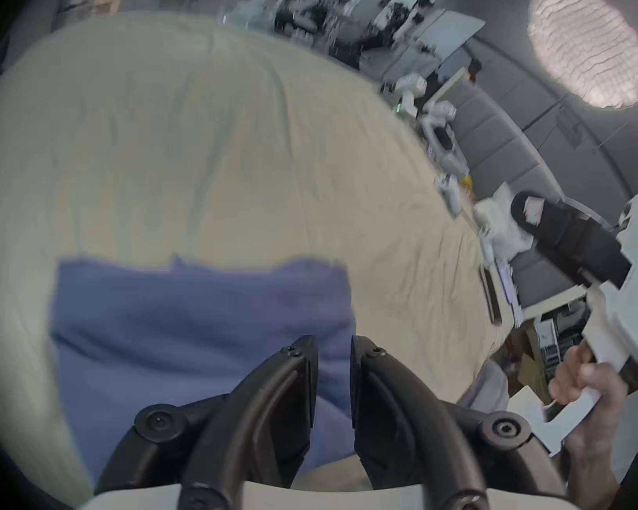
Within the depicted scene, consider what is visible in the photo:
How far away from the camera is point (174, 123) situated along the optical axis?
0.643ft

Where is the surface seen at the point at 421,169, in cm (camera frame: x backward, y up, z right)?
(-53.2, 23.5, 27.9)

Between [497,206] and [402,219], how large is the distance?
1.956ft

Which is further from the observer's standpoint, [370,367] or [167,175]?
[167,175]

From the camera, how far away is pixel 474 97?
2.296 feet

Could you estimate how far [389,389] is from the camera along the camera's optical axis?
0.06m

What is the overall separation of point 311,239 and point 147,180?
0.590 ft

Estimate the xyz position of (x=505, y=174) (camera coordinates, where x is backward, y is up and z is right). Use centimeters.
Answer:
(-64.3, 32.6, 75.6)

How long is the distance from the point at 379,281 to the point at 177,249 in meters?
0.22

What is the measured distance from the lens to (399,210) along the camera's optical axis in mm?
364

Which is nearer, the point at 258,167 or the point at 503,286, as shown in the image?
the point at 258,167

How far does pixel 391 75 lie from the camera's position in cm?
237.8

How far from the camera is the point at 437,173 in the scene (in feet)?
1.98

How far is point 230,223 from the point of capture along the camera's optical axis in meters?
0.19

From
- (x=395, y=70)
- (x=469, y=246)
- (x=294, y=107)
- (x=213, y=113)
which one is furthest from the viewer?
(x=395, y=70)

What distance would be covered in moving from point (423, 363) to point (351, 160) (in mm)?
332

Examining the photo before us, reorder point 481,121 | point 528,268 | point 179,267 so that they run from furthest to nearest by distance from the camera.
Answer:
point 481,121
point 528,268
point 179,267

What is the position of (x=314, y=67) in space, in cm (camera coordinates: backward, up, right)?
(-51.3, 57.2, -2.8)

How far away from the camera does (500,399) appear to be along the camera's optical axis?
25.3 centimetres

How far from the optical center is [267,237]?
0.21m

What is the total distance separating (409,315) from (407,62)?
11.323 ft

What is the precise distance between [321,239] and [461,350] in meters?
0.30
